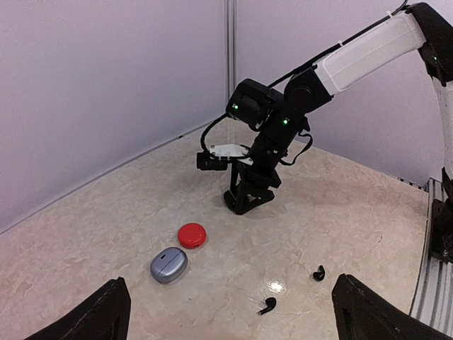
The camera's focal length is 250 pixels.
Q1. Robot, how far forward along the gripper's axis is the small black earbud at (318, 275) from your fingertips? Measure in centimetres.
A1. Approximately 17.6 centimetres

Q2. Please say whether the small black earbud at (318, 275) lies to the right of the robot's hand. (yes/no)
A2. Yes

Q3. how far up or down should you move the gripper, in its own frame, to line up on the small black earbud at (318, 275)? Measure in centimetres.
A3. Down: 21.0 centimetres

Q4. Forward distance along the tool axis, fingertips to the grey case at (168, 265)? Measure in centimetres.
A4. Approximately 18.9 centimetres

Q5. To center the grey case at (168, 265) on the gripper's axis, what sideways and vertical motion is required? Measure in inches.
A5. Left: 3.4 inches, down: 7.6 inches

